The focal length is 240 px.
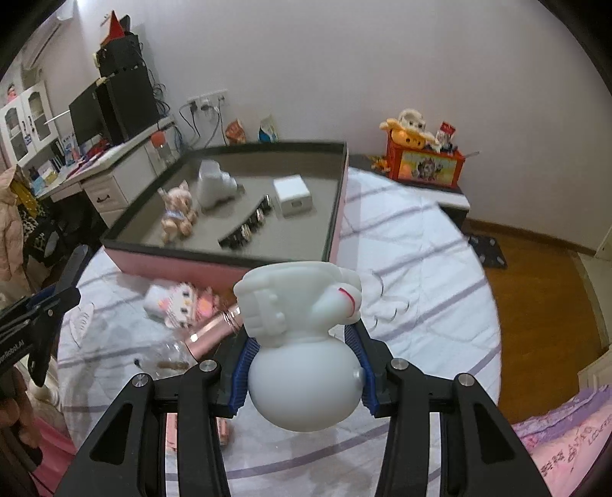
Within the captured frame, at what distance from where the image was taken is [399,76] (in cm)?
74.2

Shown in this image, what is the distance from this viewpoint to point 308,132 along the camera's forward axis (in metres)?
1.052

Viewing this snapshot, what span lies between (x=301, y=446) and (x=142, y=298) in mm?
228

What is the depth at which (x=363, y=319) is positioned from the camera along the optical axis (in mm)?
195

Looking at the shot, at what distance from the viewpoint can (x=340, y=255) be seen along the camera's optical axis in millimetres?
246

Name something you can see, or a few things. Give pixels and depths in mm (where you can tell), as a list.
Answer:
- white figurine [302,333]: 82 mm
- striped bedsheet [421,275]: 216 mm
- toy box [425,161]: 813 mm
- pink kitty toy [180,302]: 192 mm
- clear bag [168,356]
- white box [293,195]: 279 mm

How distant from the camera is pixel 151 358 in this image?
0.592 feet

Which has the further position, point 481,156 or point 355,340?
point 481,156

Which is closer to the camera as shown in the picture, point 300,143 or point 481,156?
point 300,143

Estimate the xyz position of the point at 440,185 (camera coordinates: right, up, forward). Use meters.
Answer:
(0.619, 0.340, 0.878)

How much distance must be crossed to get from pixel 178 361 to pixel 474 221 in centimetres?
165.4

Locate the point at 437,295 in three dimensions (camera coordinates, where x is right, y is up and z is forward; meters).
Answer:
(0.131, -0.033, 0.200)

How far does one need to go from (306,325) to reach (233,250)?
0.195 meters

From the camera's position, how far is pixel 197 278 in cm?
21.0

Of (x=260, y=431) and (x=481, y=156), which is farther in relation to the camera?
(x=481, y=156)

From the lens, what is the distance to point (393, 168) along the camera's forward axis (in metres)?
0.881

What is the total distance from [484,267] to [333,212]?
1325 mm

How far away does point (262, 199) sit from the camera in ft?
0.973
